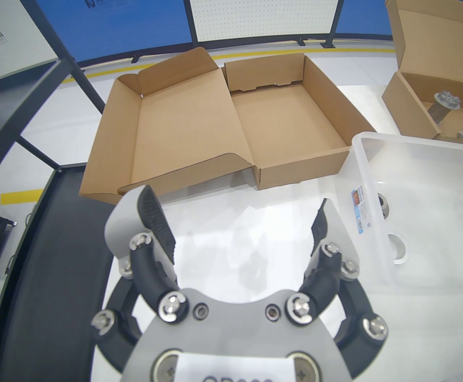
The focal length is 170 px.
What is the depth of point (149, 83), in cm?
37.4
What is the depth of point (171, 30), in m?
1.308
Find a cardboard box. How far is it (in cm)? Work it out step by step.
Position in the image: (172, 129)
Edge pixels: (97, 131), (353, 106)
Size in the image = sqrt((353 - 97)**2 + (131 - 106)**2) = 257 px
Real size ~ 44.0 cm
Depth = focal length * real size / size in the image = 170 * 44.0 / 257 = 29.1 cm
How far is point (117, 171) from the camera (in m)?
0.265
